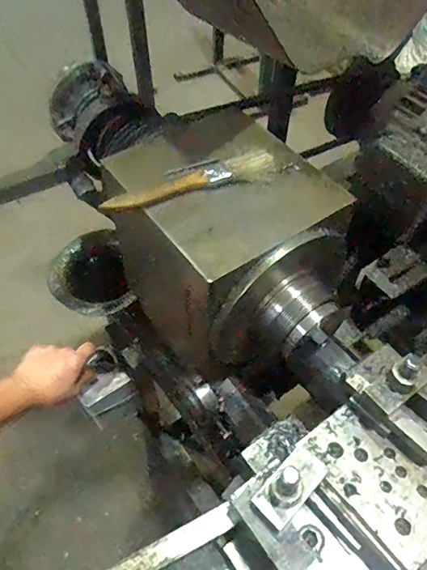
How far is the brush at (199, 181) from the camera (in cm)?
38.7
